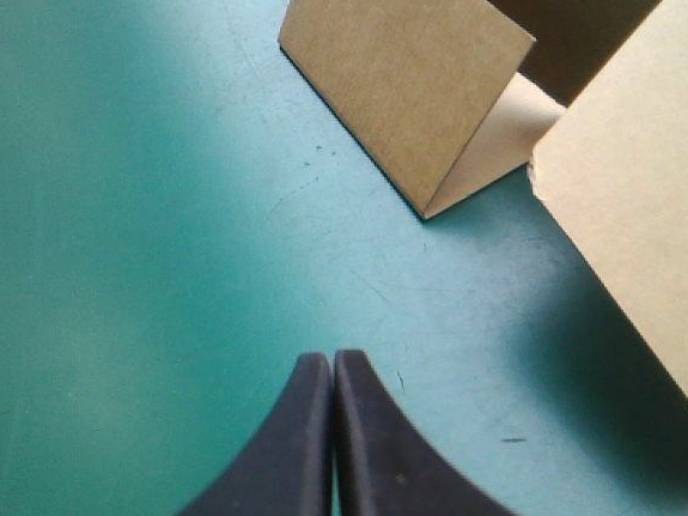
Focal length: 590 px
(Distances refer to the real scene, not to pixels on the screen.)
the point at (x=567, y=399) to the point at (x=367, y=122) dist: 17.8 cm.
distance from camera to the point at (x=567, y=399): 25.2 cm.
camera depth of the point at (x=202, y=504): 6.9 cm.
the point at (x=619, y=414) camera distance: 24.6 cm.
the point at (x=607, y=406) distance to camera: 24.8 cm.
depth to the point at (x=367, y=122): 33.5 cm.
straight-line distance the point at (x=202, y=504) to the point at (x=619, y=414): 22.0 cm.
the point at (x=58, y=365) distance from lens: 29.9 cm.
